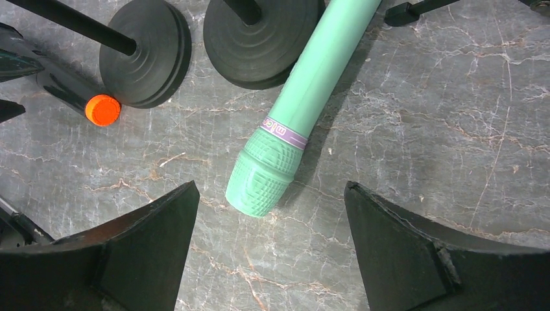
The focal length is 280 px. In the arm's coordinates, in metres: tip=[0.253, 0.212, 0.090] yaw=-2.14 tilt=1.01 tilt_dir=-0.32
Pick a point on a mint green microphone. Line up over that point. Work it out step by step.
Mint green microphone: pixel (270, 155)
Spot straight below the gripper: (308, 184)
Gap right in the image ~ -0.017 m
Gap up in the image ~ 0.020 m
Image right, in the arm's axes = (cos(yaw), sin(yaw)) = (cos(-2.14), sin(-2.14)) = (-0.539, -0.842)
Image up, in the arm's axes = (-sin(yaw), cos(yaw)) = (0.842, -0.539)
Move = gap right * image right + gap up * image up = -0.017 * (-0.539, -0.842) + 0.020 * (0.842, -0.539) = (0.026, 0.004) m
New position = tip + move = (0.253, 0.212) + (0.026, 0.004) = (0.279, 0.216) m
Length of the move = sqrt(0.026**2 + 0.004**2) = 0.026 m
Already lined up (within 0.02 m)? 0.026 >= 0.02, so no
